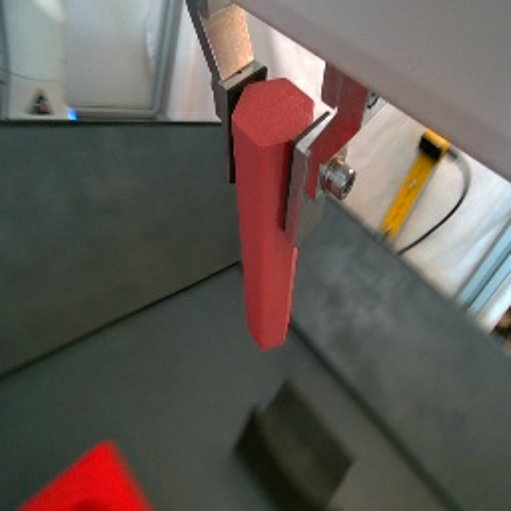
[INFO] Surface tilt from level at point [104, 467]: 1°
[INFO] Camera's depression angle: 31°
